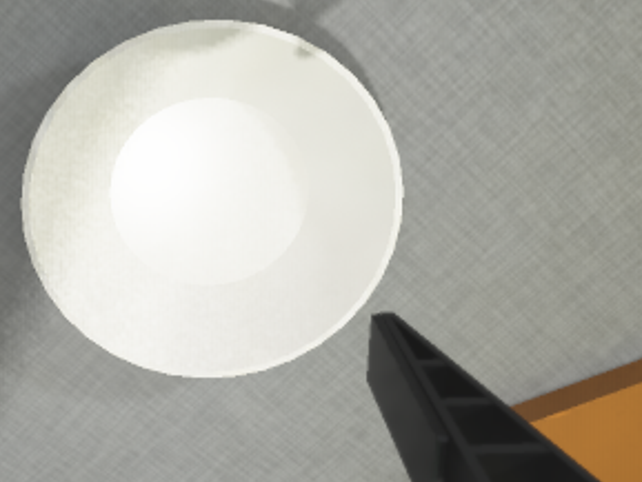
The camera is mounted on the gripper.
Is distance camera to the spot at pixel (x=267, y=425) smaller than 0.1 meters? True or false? False
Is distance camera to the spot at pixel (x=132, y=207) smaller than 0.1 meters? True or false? False
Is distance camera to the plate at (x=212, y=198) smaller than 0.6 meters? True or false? True
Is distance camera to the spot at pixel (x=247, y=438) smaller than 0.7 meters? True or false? True
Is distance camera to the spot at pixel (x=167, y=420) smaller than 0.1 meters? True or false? False
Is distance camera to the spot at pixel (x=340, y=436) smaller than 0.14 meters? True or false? False
